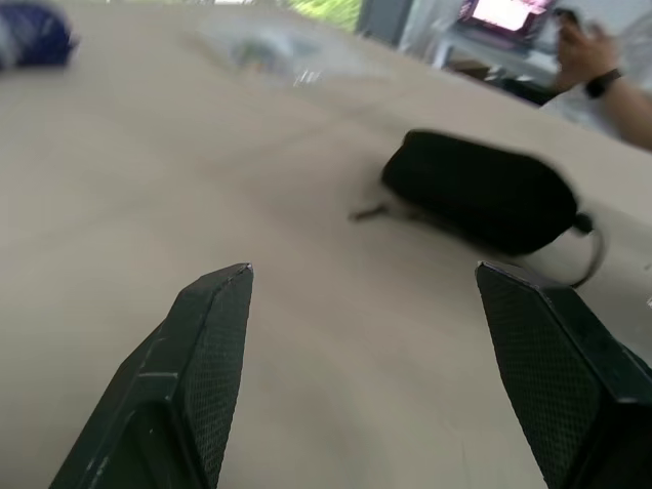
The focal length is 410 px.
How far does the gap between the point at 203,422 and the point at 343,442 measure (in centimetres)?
7.6

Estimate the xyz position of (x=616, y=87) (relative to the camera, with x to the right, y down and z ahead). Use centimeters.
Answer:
(61.0, -33.0, 83.6)

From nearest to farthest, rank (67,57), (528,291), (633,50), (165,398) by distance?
(165,398) → (528,291) → (67,57) → (633,50)

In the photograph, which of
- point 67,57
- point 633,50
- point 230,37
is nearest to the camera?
point 67,57

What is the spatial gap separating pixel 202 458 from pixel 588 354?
6.3 cm

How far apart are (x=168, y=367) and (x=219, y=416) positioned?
1.8cm

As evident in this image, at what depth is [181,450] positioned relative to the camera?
2.38 inches

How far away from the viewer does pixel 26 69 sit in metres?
0.31

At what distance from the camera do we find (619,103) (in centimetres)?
83.1

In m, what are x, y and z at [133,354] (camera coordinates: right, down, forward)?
(-0.031, 0.018, 0.064)

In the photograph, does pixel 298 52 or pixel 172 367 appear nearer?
pixel 172 367

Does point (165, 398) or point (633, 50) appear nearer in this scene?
point (165, 398)

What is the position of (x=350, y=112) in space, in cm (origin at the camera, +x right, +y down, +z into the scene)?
(2.3, -12.9, 39.4)

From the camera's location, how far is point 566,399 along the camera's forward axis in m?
0.07

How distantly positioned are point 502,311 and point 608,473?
0.117 ft

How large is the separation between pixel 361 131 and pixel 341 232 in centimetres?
15.8

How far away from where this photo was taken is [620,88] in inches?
32.79

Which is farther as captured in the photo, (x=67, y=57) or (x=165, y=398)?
(x=67, y=57)

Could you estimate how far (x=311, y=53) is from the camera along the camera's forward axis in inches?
18.83

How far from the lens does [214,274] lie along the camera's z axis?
89mm

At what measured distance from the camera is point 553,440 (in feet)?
0.23

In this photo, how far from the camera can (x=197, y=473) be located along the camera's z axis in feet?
0.21

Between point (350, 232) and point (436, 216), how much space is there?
73 mm
